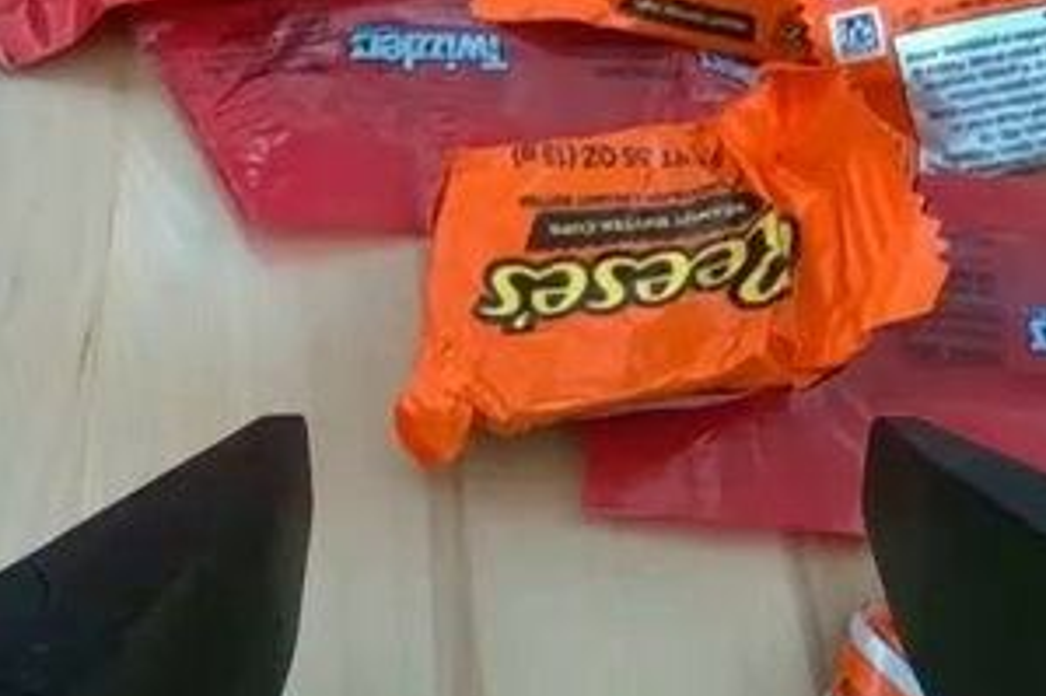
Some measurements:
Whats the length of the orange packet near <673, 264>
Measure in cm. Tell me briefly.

6 cm, roughly.

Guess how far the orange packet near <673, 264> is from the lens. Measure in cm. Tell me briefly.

The camera is 16 cm from the orange packet near <673, 264>.

